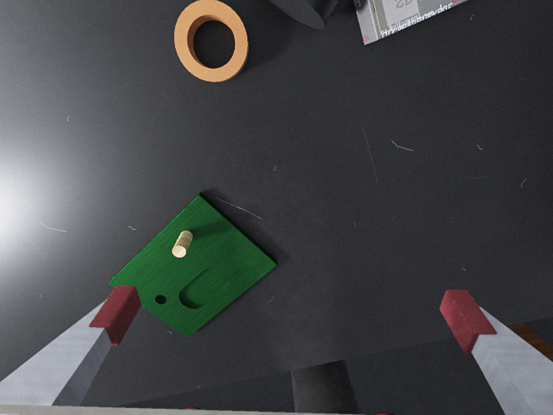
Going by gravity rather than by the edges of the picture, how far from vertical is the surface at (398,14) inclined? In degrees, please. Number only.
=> 90
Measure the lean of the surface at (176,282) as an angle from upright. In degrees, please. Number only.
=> 90
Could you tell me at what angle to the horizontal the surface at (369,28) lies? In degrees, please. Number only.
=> 90
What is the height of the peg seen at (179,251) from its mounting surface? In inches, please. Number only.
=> 1
